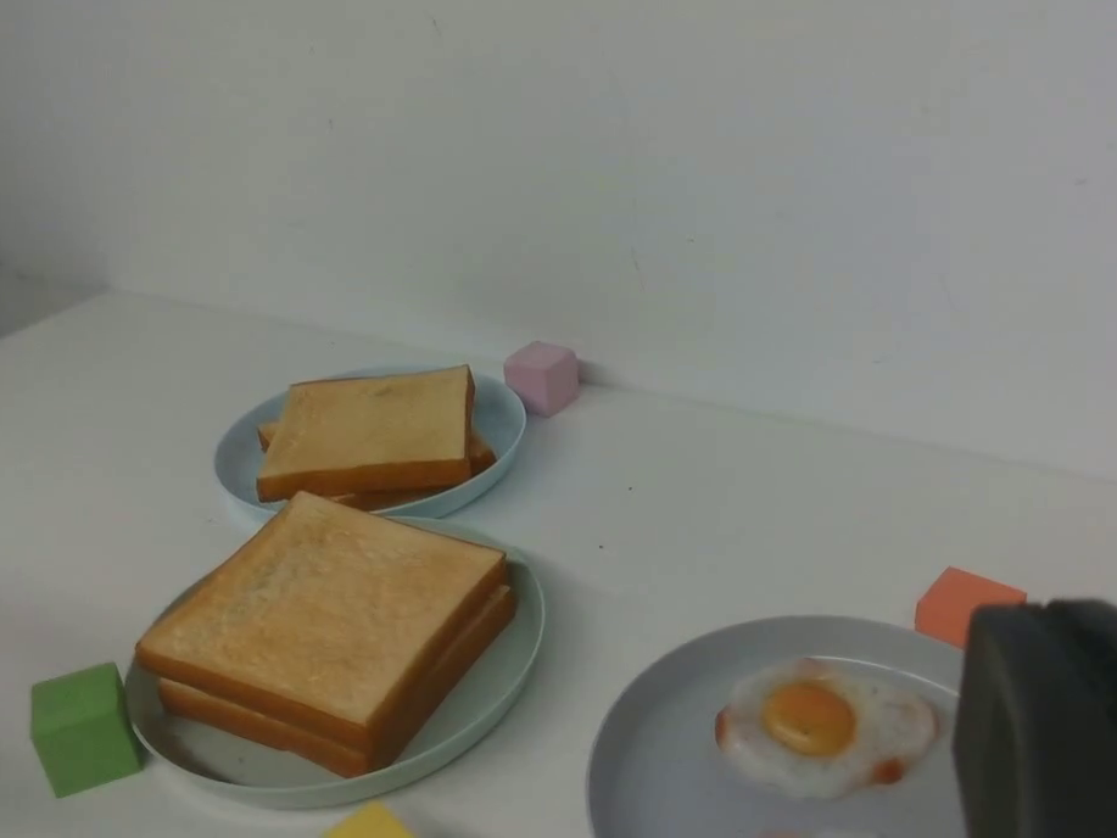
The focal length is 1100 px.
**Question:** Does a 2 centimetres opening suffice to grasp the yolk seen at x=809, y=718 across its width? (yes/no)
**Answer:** No.

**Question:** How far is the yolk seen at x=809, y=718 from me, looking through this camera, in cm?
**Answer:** About 45.0 centimetres.

